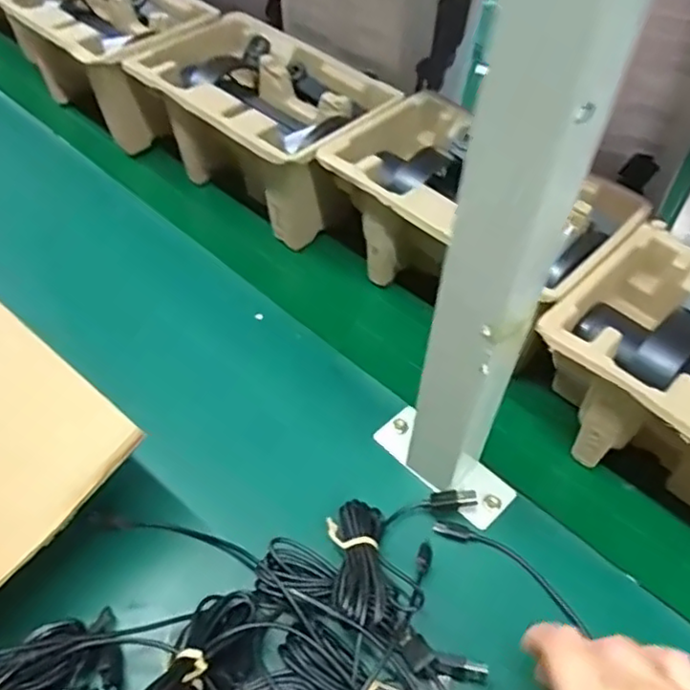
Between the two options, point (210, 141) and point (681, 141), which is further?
point (210, 141)

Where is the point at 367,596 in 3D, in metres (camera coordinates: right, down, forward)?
(0.013, 0.141, 0.359)

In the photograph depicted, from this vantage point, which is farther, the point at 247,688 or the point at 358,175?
the point at 358,175

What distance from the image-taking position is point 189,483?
500 mm

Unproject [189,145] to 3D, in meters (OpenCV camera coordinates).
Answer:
(-0.147, -0.189, 0.620)

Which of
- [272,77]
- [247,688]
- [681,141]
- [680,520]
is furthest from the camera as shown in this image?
[272,77]

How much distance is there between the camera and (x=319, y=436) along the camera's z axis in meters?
0.535

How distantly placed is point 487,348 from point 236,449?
10.60 inches

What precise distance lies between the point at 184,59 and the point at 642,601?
1.957 feet

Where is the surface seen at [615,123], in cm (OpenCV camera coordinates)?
(22.4, -18.3, 53.4)

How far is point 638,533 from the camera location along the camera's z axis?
18.22 inches

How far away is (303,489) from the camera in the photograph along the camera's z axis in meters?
0.528

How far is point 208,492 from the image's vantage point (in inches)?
19.89

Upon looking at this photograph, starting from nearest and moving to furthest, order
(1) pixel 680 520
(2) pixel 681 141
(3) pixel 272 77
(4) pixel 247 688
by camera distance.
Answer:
(4) pixel 247 688 < (1) pixel 680 520 < (2) pixel 681 141 < (3) pixel 272 77

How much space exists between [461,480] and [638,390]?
0.126 m

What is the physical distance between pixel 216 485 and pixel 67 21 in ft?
1.504

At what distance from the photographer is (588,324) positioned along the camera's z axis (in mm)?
444

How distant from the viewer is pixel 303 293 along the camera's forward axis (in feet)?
1.980

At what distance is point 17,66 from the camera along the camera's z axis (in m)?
0.843

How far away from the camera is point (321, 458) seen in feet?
1.746

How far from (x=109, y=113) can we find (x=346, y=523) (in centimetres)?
47.1

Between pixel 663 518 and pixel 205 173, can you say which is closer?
pixel 663 518

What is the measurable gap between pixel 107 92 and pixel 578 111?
20.88 inches
